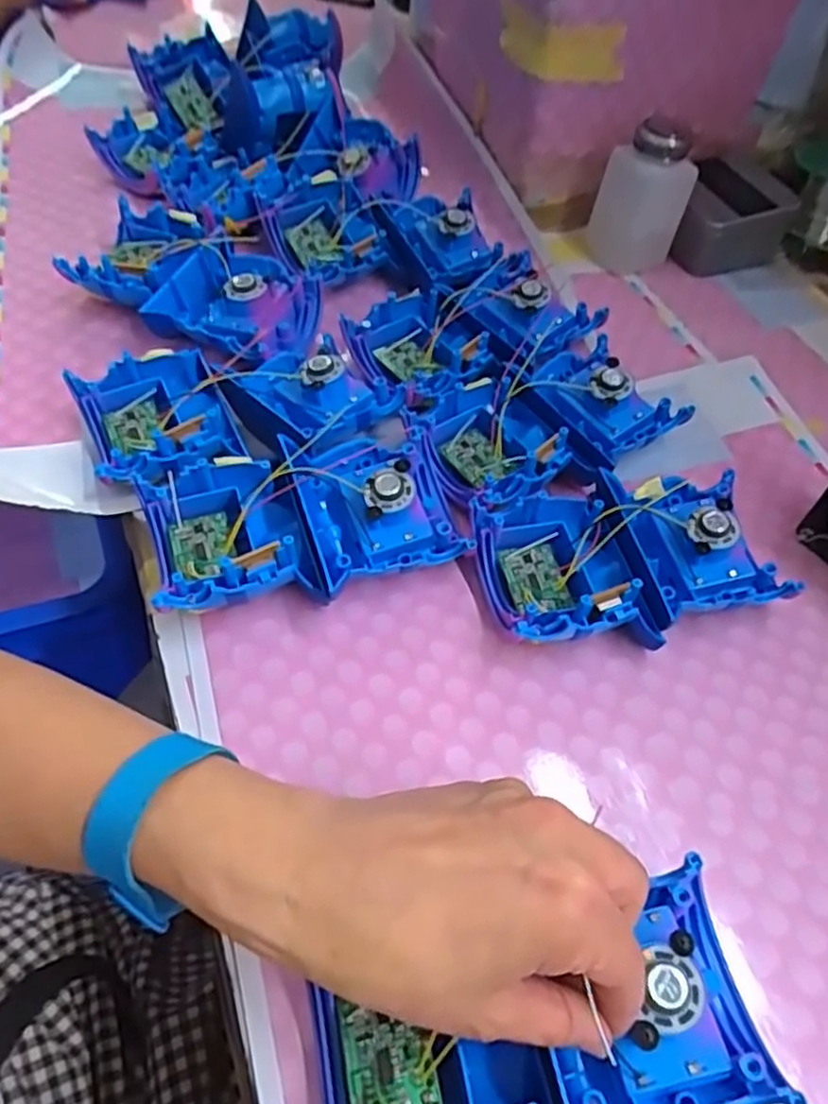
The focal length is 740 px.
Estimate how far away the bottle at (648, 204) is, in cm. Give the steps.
Opposite edges: (671, 118), (613, 273)
Real size ≈ 12.7 cm
Size in the image = √((671 - 613)² + (273 - 118)²) = 165 px
Distance from the camera = focal length · real size / size in the image = 740 · 12.7 / 165 = 57.0 cm
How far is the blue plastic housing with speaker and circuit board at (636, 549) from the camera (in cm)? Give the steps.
Opposite edges: (484, 597), (742, 530)
Real size ≈ 14.2 cm
Size in the image = √((742 - 484)² + (597 - 530)²) = 267 px
Distance from the camera = focal length · real size / size in the image = 740 · 14.2 / 267 = 39.4 cm
